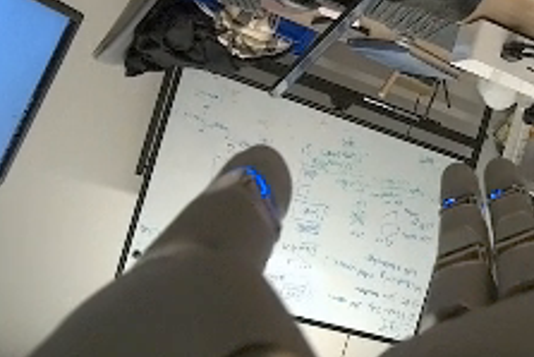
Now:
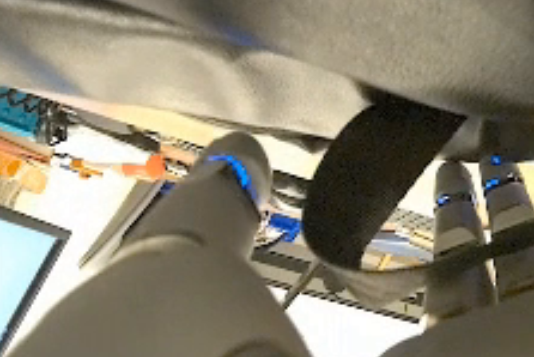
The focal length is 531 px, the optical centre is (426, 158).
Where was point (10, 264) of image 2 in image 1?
[28, 36]
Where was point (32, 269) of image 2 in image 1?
[50, 45]
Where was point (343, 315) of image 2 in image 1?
[348, 130]
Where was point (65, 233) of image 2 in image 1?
[78, 15]
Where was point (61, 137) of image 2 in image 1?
out of view
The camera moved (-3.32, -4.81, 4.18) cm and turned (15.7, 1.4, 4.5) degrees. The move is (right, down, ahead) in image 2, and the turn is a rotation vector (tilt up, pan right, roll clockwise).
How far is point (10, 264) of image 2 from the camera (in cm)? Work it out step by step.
Match in image 1: (28, 36)
Lens distortion: small, but non-square pixels can throw off triangulation
Depth ≈ 93.3 cm
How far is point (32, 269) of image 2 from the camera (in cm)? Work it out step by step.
Match in image 1: (50, 45)
Lens distortion: small, but non-square pixels can throw off triangulation
Depth ≈ 100.2 cm
